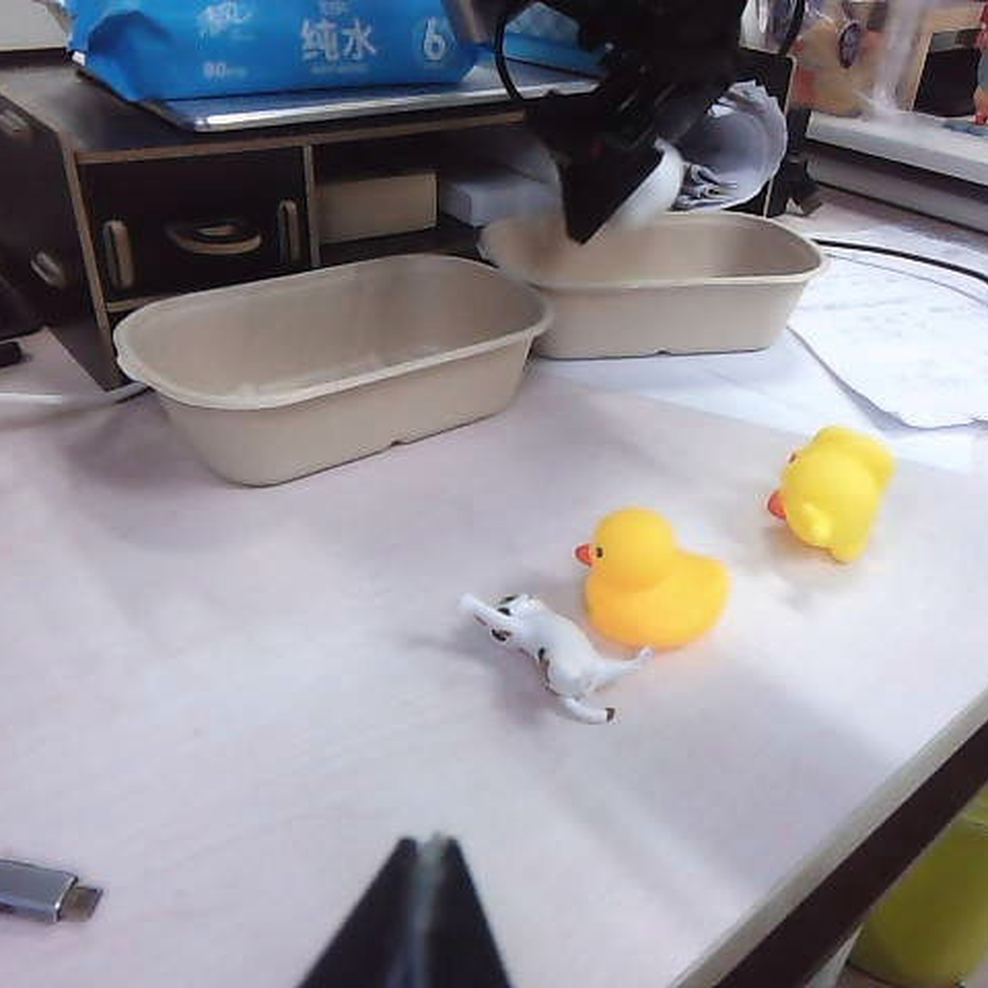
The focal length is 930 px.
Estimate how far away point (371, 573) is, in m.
0.341
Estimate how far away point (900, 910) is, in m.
0.939
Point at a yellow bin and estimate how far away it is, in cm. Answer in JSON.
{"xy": [933, 927], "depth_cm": 92.3}
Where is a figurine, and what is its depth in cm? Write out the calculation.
Position in the image: (832, 482)
Endpoints: (789, 464), (875, 509)
Size in the image = sqrt((875 - 789)**2 + (509 - 464)**2) = 97 px
Actual size ~ 3.5 cm
Depth = focal length * actual size / size in the image = 930 * 3.5 / 97 = 33.6 cm
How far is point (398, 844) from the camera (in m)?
0.248
